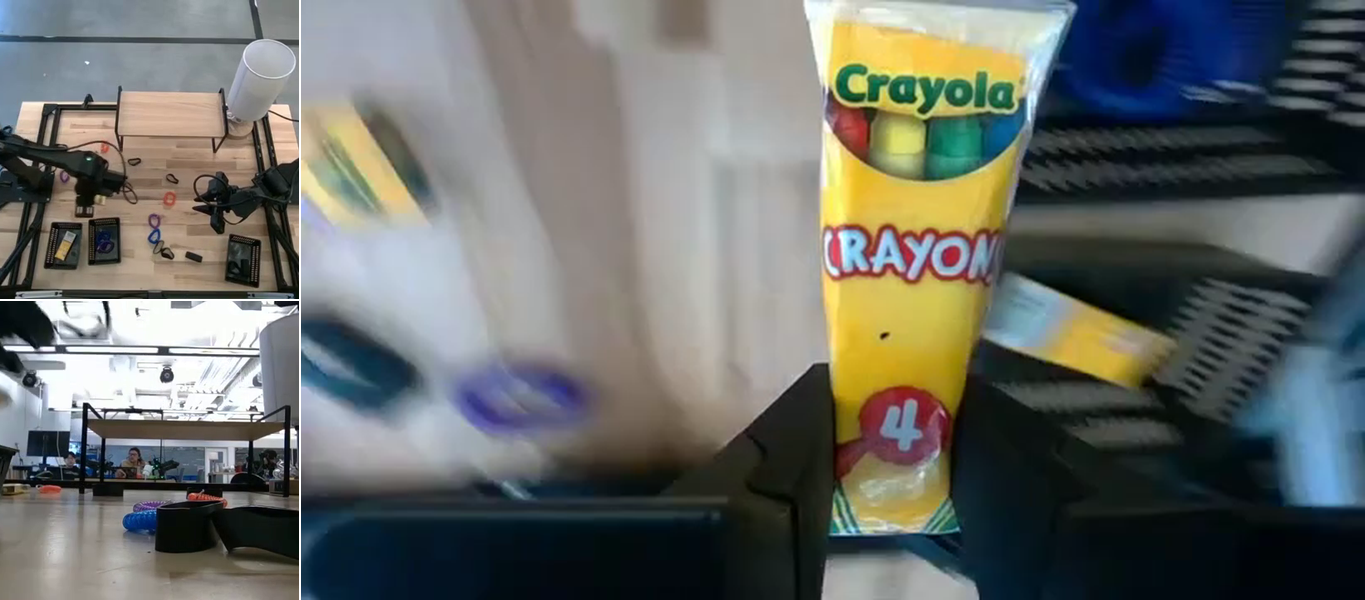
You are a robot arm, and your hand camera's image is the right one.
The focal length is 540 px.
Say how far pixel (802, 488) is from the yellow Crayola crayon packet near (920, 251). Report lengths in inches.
My estimate is 1.4 inches.
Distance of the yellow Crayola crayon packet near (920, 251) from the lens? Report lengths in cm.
About 7.6 centimeters.
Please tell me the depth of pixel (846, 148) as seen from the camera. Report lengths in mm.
The depth is 71 millimeters.
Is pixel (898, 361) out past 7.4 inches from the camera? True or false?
False
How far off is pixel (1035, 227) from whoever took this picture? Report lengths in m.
The depth is 0.246 meters.
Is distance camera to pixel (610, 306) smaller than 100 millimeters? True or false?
False
